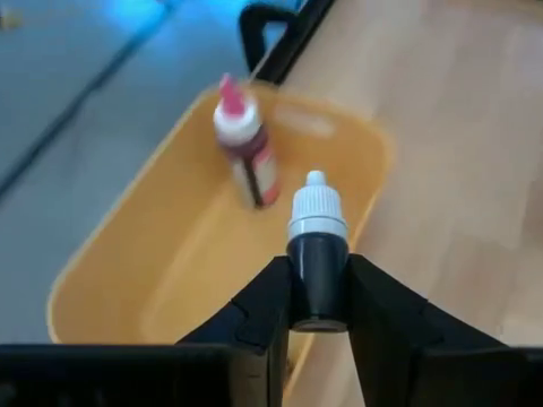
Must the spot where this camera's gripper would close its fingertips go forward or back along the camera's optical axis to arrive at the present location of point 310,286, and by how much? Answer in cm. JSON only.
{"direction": "back", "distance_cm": 1.7}

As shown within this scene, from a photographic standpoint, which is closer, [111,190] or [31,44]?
[111,190]

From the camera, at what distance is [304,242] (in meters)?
0.099

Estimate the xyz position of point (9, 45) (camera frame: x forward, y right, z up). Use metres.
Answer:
(1.977, -1.382, 0.834)

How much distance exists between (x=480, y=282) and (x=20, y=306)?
141.5 cm

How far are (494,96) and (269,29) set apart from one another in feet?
0.776

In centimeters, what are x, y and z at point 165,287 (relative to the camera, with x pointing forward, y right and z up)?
(27.5, -7.9, -6.3)

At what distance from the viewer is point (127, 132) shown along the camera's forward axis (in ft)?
5.100

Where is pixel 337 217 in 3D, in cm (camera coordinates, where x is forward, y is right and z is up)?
(10.5, 1.9, -0.4)

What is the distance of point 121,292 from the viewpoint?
9.70 inches

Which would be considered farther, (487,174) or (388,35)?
(388,35)

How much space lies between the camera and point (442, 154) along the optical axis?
302 millimetres

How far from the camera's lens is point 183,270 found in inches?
11.07

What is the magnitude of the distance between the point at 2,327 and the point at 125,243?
4.245ft

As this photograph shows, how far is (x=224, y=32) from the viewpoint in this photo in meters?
1.793

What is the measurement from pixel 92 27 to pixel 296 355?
2226mm

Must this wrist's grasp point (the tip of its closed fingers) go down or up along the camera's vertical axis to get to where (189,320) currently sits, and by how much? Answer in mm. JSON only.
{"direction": "down", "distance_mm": 63}

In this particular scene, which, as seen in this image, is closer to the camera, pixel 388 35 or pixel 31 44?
pixel 388 35

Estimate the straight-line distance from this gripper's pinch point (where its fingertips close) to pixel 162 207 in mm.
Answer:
174

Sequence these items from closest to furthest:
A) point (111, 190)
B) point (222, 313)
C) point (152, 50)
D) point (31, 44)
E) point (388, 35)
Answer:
point (222, 313) < point (388, 35) < point (111, 190) < point (152, 50) < point (31, 44)

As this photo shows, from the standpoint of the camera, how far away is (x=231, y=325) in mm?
63

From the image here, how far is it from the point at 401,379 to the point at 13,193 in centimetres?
176.3

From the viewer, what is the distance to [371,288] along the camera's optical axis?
0.258ft

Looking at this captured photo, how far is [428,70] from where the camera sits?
1.148 feet

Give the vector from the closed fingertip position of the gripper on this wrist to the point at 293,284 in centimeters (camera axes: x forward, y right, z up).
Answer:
(-1.4, -0.9, -0.1)

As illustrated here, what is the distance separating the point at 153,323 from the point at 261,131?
156 millimetres

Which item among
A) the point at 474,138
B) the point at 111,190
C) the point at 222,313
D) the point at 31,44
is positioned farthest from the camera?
the point at 31,44
